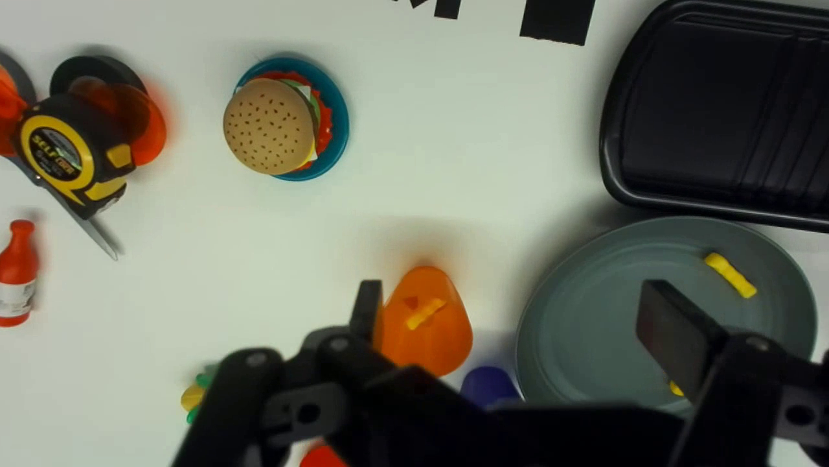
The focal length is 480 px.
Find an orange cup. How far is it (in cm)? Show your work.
Position in the image: (432, 344)
Opposite edges: (389, 297), (470, 351)
Size in the image = √((470 − 389)² + (351 − 297)²) = 97 px
Physical size ≈ 7.8 cm
Distance = focal length × physical size ÷ size in the image = 480 × 7.8 ÷ 97 = 38.6 cm
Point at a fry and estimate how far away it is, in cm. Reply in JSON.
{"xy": [425, 314], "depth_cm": 37.7}
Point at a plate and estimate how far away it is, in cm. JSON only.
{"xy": [592, 337], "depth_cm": 44.7}
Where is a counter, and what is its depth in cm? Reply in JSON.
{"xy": [454, 161], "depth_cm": 39.8}
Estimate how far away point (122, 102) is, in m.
0.376
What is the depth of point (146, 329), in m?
0.481
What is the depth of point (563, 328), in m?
0.444
